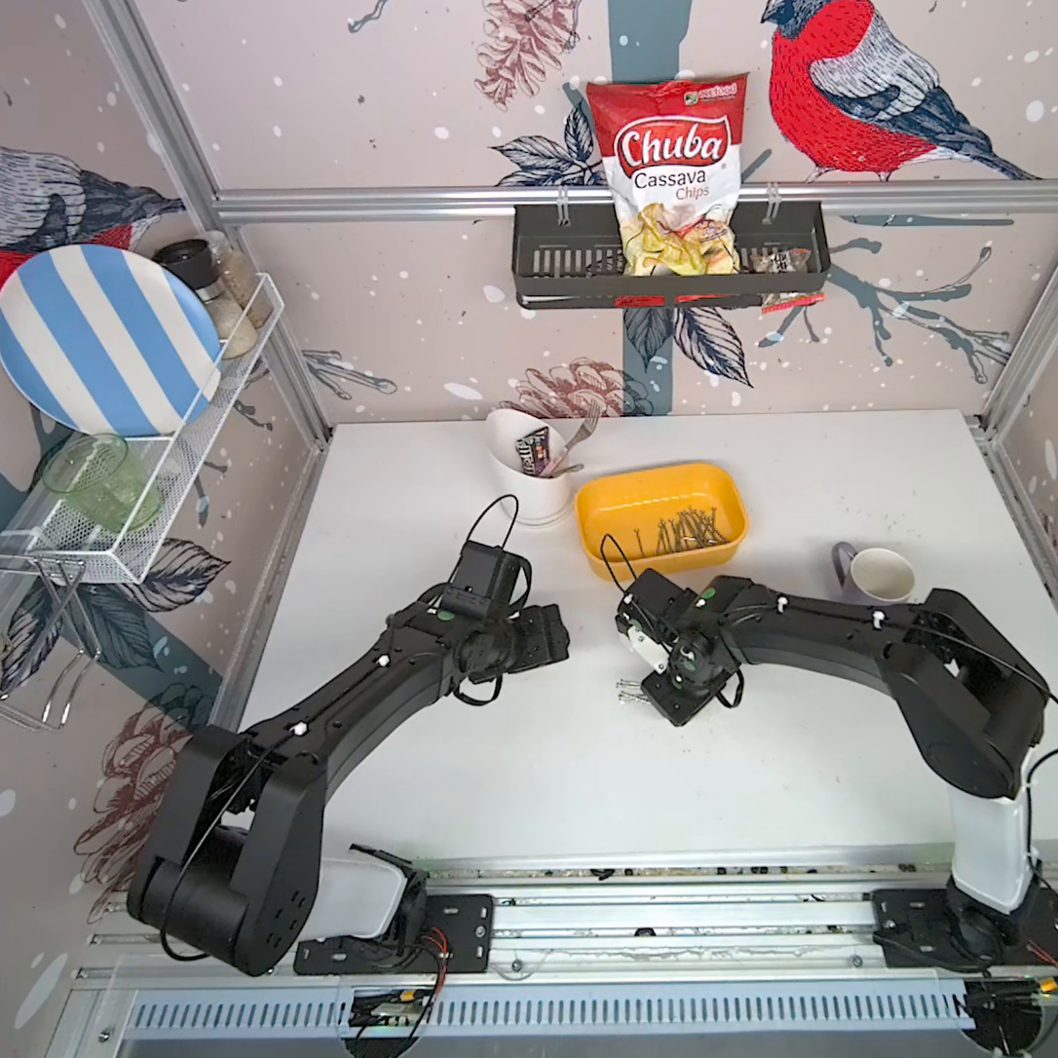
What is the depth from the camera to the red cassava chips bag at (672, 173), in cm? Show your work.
Opposite edges: (606, 173), (739, 173)
Real size ≈ 15.9 cm
Apparent size = 739 − 606 = 133 px
Focal length ≈ 710 px
Depth = focal length × real size ÷ apparent size = 710 × 15.9 ÷ 133 = 84.9 cm
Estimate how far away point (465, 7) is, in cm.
80.3
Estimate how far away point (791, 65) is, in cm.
85.8
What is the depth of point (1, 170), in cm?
66.6
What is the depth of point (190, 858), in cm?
43.2
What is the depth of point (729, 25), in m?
0.828
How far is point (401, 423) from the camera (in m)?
1.253
